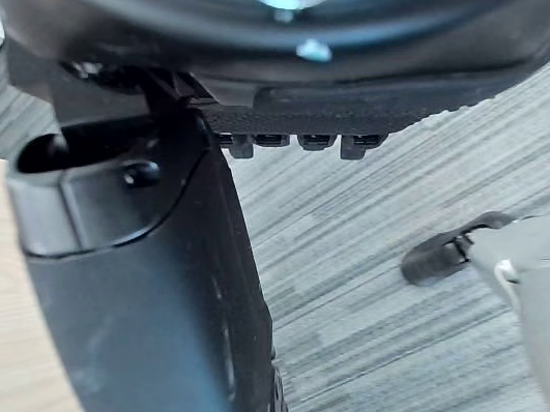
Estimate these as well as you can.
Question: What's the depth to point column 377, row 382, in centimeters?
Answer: 57.4

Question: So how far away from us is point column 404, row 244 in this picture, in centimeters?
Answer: 59.0

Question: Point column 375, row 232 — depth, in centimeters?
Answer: 61.5

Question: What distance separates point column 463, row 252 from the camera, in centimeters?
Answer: 51.5

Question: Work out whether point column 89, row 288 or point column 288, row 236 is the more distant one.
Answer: point column 288, row 236

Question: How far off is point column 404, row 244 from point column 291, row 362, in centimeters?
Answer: 33.1

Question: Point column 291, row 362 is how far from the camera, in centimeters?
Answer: 64.6

